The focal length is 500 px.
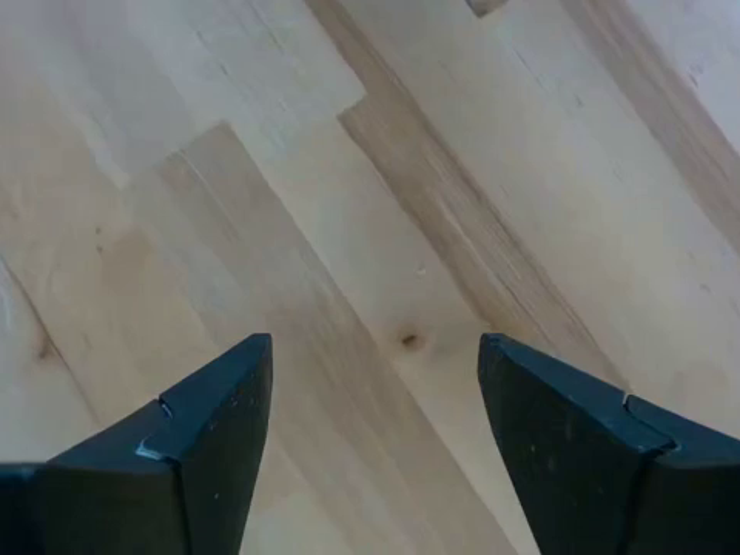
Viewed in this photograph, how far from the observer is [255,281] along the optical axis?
16.2 centimetres

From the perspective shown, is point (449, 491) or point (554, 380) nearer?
point (554, 380)

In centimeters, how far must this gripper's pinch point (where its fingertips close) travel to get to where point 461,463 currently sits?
7.1

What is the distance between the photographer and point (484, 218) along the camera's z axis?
0.165m

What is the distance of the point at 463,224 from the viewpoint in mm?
165

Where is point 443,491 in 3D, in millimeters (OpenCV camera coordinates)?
(23, 68, 161)

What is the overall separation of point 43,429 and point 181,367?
50mm

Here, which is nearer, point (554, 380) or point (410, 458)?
point (554, 380)

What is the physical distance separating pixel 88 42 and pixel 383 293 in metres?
0.129

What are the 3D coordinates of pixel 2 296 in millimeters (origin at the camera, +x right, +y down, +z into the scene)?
(-121, 6, 158)

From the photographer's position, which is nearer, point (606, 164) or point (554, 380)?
point (554, 380)

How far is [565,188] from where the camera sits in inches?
6.55

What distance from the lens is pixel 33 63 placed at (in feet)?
0.528

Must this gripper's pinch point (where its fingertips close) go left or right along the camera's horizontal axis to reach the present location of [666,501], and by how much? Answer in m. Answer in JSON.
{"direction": "right", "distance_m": 0.029}

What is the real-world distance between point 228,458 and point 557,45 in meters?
0.162

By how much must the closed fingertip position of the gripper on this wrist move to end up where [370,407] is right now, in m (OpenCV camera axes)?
(-0.004, 0.023, 0.052)

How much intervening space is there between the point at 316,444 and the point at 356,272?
0.186 ft

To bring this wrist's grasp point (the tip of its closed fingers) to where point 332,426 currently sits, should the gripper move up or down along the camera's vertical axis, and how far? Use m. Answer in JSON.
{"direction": "down", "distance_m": 0.029}

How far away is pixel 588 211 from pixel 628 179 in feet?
0.055

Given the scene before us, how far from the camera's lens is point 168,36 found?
163mm

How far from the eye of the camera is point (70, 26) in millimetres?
162

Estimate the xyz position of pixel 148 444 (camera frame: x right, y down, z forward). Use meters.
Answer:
(-0.027, 0.021, 0.061)

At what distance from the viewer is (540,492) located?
0.084 meters

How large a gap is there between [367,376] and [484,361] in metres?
0.063

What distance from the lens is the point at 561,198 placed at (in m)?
0.166
